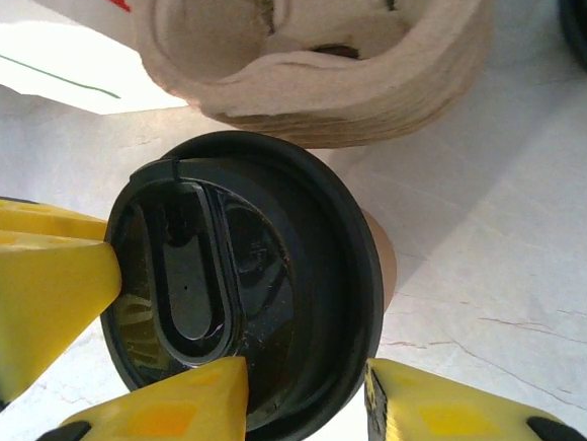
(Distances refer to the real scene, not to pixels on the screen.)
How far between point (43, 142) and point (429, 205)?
28.4cm

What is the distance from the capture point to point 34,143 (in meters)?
0.307

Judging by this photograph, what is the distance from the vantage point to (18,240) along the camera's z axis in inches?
3.94

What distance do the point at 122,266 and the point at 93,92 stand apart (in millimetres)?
131

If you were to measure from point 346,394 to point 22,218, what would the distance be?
0.375 feet

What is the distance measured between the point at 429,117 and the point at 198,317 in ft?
0.309

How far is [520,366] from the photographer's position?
15.7 cm

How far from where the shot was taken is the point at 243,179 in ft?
0.320

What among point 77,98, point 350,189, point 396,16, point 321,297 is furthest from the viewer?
point 77,98

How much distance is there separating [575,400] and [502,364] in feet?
0.089

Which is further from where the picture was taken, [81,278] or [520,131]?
[520,131]

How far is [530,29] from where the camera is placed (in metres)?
0.159

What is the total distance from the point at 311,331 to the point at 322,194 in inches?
1.34

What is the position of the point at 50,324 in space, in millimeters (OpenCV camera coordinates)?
(-57, 25, 93)

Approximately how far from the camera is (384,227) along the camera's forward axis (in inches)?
7.24

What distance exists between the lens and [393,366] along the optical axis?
3.24 inches

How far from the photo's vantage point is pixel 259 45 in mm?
155

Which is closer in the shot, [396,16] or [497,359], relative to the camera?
[396,16]

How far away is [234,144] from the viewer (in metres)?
0.112

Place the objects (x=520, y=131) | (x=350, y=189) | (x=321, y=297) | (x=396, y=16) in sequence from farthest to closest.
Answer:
(x=350, y=189)
(x=520, y=131)
(x=396, y=16)
(x=321, y=297)

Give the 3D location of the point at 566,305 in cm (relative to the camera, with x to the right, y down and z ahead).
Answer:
(10.6, 3.3, 15.1)

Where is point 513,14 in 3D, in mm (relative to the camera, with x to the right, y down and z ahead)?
(91, -85, 162)

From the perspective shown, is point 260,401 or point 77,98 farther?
point 77,98
